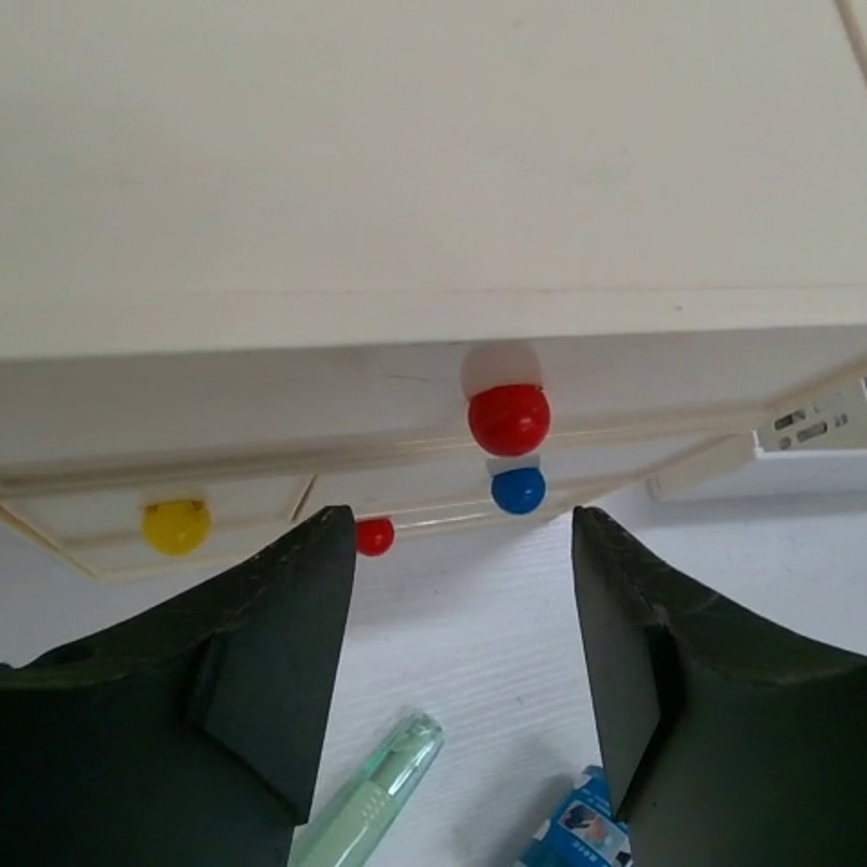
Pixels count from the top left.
Q1. Estimate how far the yellow knob seen at (177,524) sits to the left or right of the gripper tips. Round it. Reply in plain English.
A1. That's 0.08m to the left.

Q2. What is the distance that the fingertips are from the pale green tube? Round it. Reply in plain English.
A2. About 0.21m.

Q3. If the hand keeps moving straight where it points, how far until the fingertips are level with the red knob seen at (510,416)? Round it. Reply in plain English.
A3. The red knob seen at (510,416): 0.02m.

Q4. Which direction and how far sideways to align the fingertips with the red knob seen at (510,416)? Round it. Reply in plain English.
A4. 0.01m to the right to line up with the red knob seen at (510,416).

Q5. Forward distance along the tool axis, fingertips to the yellow knob seen at (177,524)? Round it. Reply in plain English.
A5. Estimated 0.03m.

